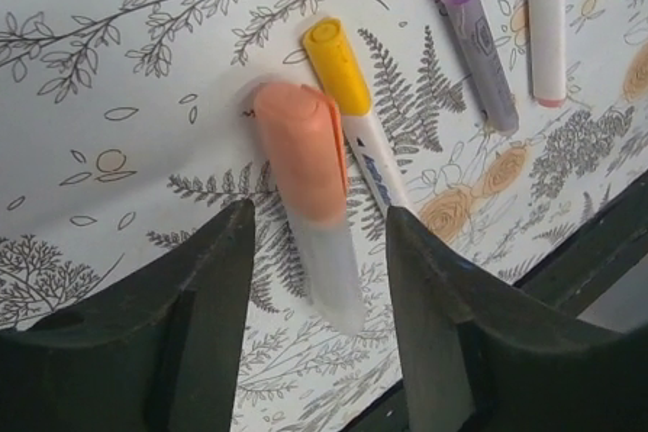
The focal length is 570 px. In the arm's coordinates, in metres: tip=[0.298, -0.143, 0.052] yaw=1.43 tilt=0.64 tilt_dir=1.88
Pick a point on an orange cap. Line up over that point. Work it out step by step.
Orange cap: pixel (297, 119)
Where the gripper would land: (272, 168)
Gap right in the picture: about 0.004 m
Gap up in the picture: about 0.019 m
Picture right, in the arm's axes = (cos(yaw), sin(yaw)) = (cos(1.43), sin(1.43)) = (0.140, 0.990)
Picture up, in the arm's axes = (-sin(yaw), cos(yaw)) = (-0.990, 0.140)
Move = gap right * picture right + gap up * picture up = 0.004 * (0.140, 0.990) + 0.019 * (-0.990, 0.140) = (-0.018, 0.007) m
New position = tip + move = (0.298, -0.143) + (-0.018, 0.007) = (0.280, -0.136) m
Length of the move = sqrt((-0.018)^2 + 0.007^2) = 0.019 m
Lined up before the move (within 0.02 m)? 0.019 < 0.02, so yes
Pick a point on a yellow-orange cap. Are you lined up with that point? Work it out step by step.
Yellow-orange cap: pixel (326, 44)
Where the gripper would land: (272, 168)
Gap right in the picture: about 0.021 m
Gap up in the picture: about 0.032 m
Picture right, in the arm's axes = (cos(yaw), sin(yaw)) = (cos(1.43), sin(1.43)) = (0.140, 0.990)
Picture up, in the arm's axes = (-sin(yaw), cos(yaw)) = (-0.990, 0.140)
Move = gap right * picture right + gap up * picture up = 0.021 * (0.140, 0.990) + 0.032 * (-0.990, 0.140) = (-0.029, 0.025) m
New position = tip + move = (0.298, -0.143) + (-0.029, 0.025) = (0.269, -0.118) m
Length of the move = sqrt((-0.029)^2 + 0.025^2) = 0.038 m
Lined up (within 0.02 m)? 0.038 >= 0.02, so no
